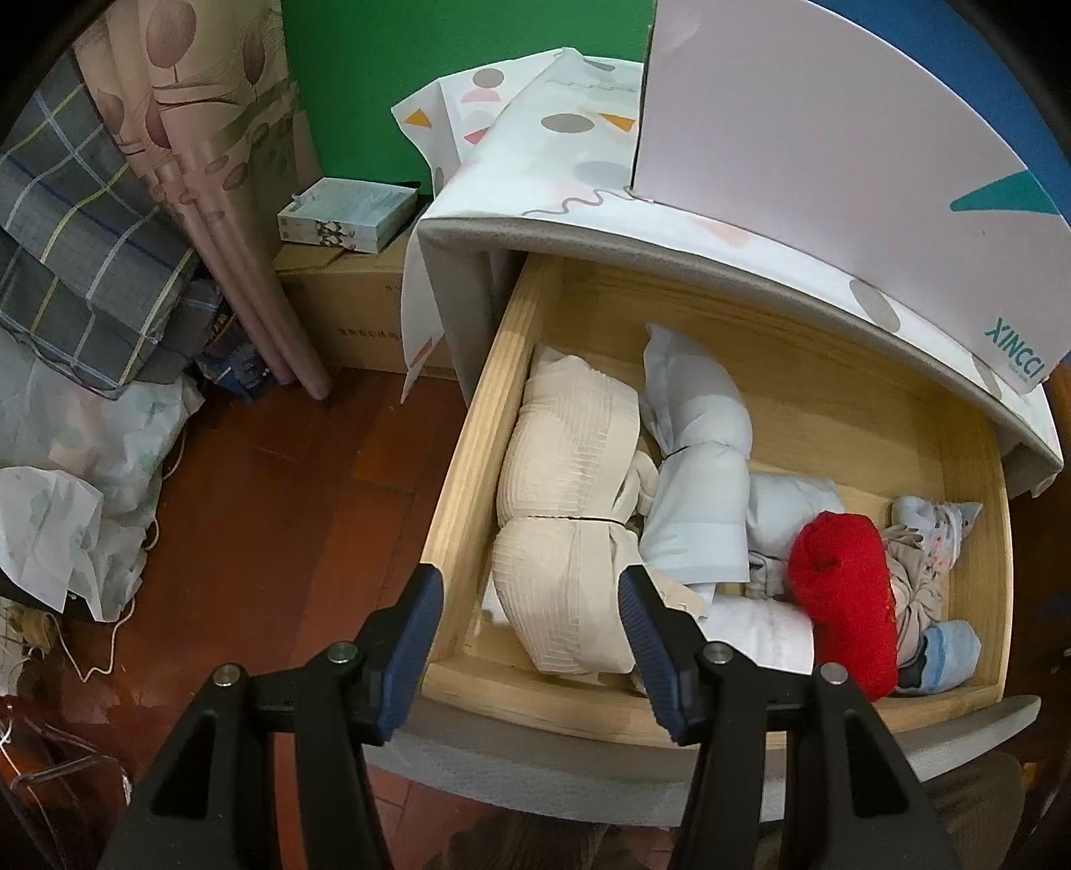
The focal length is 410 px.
Reading this image like a line of Arabic text, which would you reach first, the red roll at (844, 596) or the cream roll at (569, 509)?
Answer: The red roll.
Which half of a mirrored copy of this photo contains the pale blue roll at (697, 482), left or right?
Answer: Left.
From the camera's view, which side of the cream roll at (569, 509) should you push, right or left, to slide it toward the red roll at (844, 596)?
Answer: Left.
Is the strip of image to the left of the pale blue roll at (697, 482) narrower than the strip to its right?
Answer: No.
